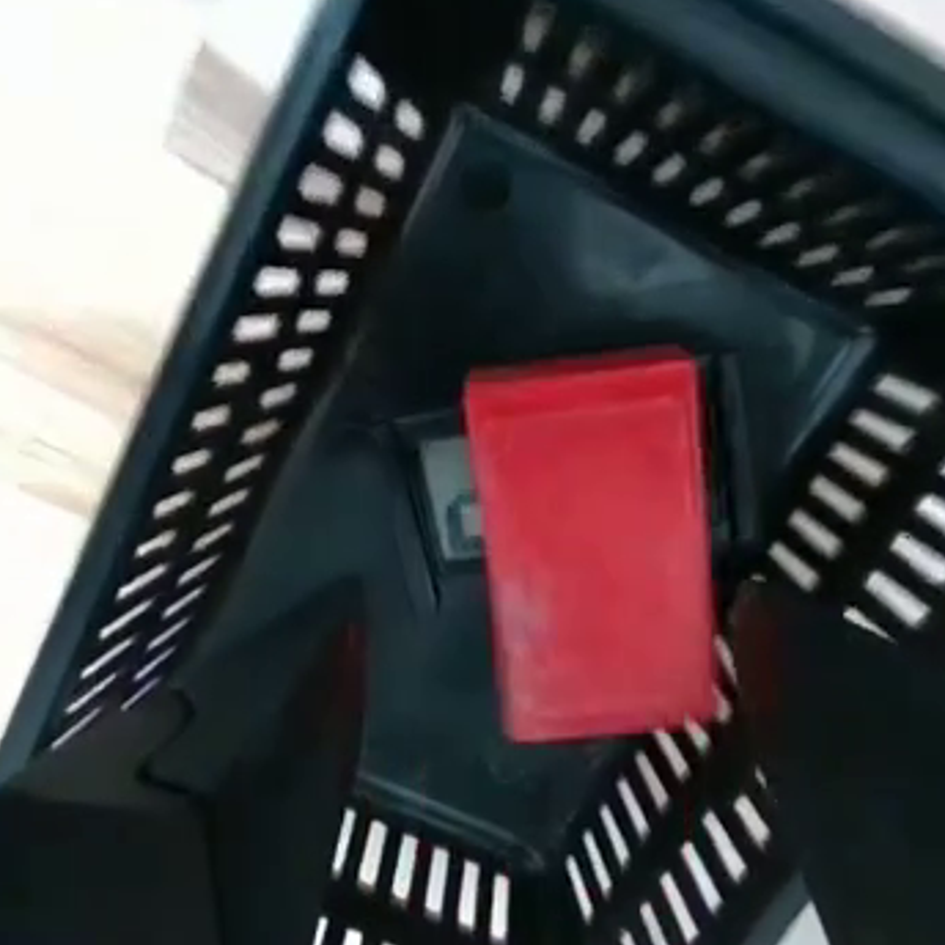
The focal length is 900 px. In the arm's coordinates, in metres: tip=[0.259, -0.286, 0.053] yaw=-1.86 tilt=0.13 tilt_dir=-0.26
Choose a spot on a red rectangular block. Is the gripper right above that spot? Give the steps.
Red rectangular block: pixel (583, 421)
Where the gripper would land: (540, 538)
Error right in the image ≈ 0.006 m
Error up in the image ≈ 0.019 m
Image right, in the arm's axes = (cos(yaw), sin(yaw)) = (cos(-1.86), sin(-1.86)) = (-0.285, -0.958)
Image up, in the arm's axes = (-sin(yaw), cos(yaw)) = (0.958, -0.285)
Move = error right × image right + error up × image up = 0.006 × (-0.285, -0.958) + 0.019 × (0.958, -0.285) = (0.016, -0.011) m
Goal = tip + move = (0.259, -0.286) + (0.016, -0.011) = (0.275, -0.297) m
Length of the move = √(0.016² + (-0.011)²) = 0.019 m
Lined up (within 0.02 m)? 0.019 < 0.02, so yes
